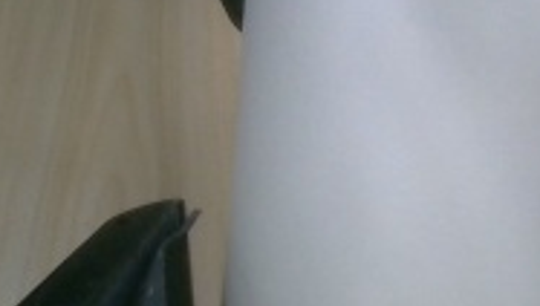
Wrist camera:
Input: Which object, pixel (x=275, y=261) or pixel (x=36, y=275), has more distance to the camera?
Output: Pixel (x=36, y=275)
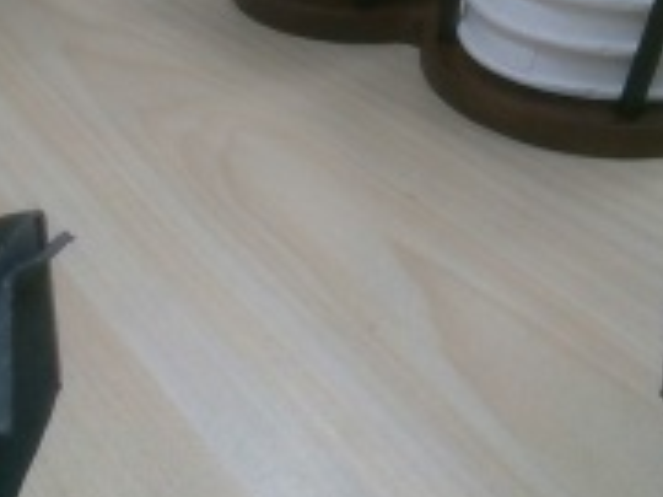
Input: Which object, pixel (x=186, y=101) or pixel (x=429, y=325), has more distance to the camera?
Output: Pixel (x=186, y=101)
